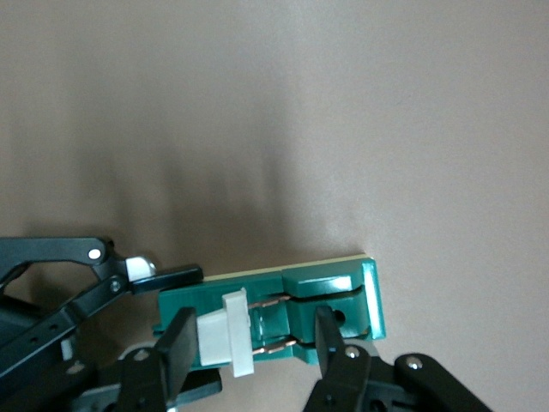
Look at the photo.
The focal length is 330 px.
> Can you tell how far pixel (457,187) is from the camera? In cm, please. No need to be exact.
about 20 cm
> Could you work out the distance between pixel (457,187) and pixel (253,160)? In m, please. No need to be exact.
about 0.13 m
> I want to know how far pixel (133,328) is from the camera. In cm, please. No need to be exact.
about 20 cm
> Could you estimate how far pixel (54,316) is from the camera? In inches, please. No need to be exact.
about 6 in
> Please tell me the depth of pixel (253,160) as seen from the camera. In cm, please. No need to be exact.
about 20 cm
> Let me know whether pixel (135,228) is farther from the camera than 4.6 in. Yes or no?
yes
